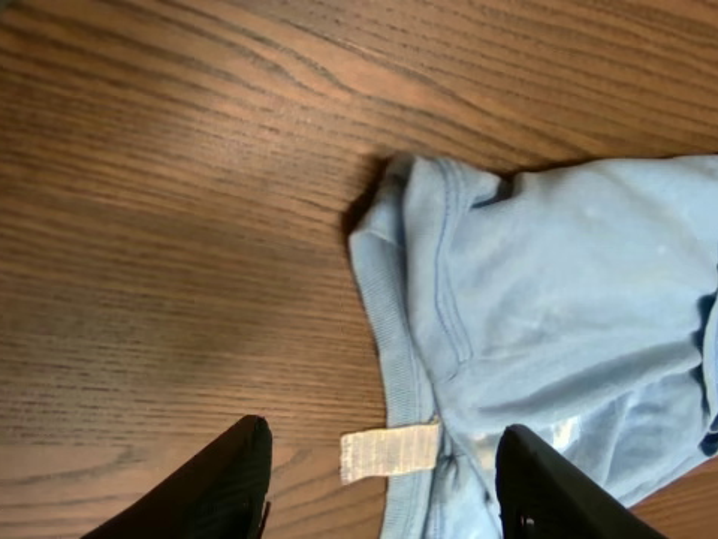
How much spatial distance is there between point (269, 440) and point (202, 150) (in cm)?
10.5

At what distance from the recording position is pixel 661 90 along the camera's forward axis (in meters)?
0.22

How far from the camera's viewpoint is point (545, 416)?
0.811 ft

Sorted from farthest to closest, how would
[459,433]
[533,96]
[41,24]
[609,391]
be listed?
[609,391], [459,433], [533,96], [41,24]

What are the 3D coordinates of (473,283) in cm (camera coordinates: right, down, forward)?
(5.0, 0.6, 20.9)

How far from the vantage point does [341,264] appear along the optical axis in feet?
0.64

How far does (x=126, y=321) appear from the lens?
0.17 metres

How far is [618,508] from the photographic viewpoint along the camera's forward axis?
2.35 inches

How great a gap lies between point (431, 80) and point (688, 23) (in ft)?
0.45

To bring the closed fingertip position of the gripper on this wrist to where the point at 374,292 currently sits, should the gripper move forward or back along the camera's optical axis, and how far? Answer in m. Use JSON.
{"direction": "forward", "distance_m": 0.108}

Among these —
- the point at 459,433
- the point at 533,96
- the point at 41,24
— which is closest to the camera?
the point at 41,24

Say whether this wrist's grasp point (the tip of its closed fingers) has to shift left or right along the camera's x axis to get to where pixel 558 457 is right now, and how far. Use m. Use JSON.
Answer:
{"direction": "right", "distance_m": 0.027}

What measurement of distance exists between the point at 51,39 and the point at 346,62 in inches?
3.51

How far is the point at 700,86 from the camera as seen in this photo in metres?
0.23

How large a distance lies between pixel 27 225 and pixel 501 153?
0.573 feet

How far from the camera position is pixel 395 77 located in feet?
0.59

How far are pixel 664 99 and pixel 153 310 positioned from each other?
24.6cm

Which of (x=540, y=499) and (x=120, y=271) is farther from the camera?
(x=120, y=271)

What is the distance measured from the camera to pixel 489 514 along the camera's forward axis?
262 mm

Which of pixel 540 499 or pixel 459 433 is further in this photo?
pixel 459 433

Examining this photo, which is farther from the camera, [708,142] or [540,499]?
[708,142]

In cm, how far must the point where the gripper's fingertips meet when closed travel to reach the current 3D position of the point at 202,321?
11.0

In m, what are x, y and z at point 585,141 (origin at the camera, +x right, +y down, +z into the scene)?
(0.104, -0.059, 0.217)

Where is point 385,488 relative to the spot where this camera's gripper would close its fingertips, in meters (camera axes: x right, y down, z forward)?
(0.008, 0.074, 0.143)

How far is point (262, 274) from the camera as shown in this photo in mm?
186

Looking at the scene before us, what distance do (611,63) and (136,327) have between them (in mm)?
224

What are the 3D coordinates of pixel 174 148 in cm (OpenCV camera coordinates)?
(-6.1, -4.0, 16.4)
